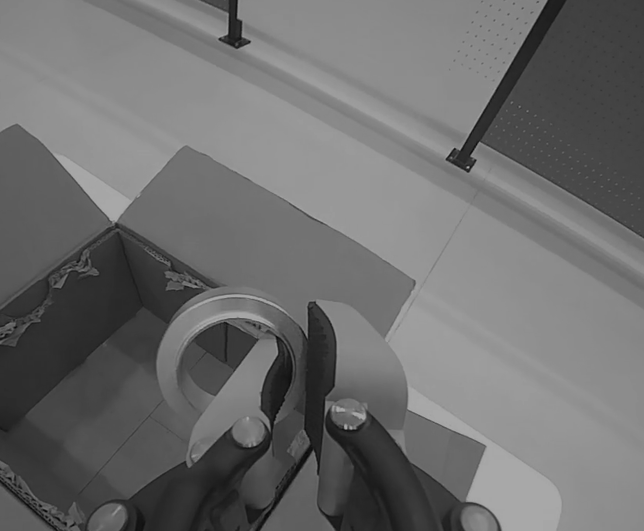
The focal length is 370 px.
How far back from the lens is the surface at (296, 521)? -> 25.5 cm
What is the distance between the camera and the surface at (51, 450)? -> 38.6 cm
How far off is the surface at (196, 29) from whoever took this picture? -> 221.6 cm
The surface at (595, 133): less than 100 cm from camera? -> no
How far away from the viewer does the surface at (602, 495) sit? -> 109.7 cm
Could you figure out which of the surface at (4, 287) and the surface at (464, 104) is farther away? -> the surface at (464, 104)
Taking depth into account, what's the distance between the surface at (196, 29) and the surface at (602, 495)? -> 281.6 cm
